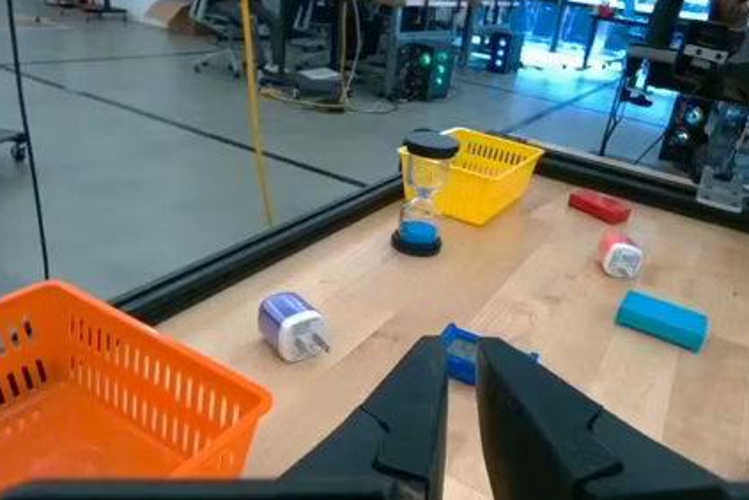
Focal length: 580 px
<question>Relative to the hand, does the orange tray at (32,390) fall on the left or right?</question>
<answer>left</answer>
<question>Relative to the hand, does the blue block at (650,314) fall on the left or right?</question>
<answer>right</answer>
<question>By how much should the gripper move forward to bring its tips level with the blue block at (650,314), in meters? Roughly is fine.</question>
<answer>0.29</answer>
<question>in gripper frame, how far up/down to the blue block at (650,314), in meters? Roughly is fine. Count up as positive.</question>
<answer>-0.13</answer>
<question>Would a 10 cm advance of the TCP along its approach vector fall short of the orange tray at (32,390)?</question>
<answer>Yep.</answer>
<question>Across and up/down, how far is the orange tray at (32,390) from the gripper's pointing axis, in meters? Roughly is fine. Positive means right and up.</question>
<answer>-0.20, -0.11</answer>
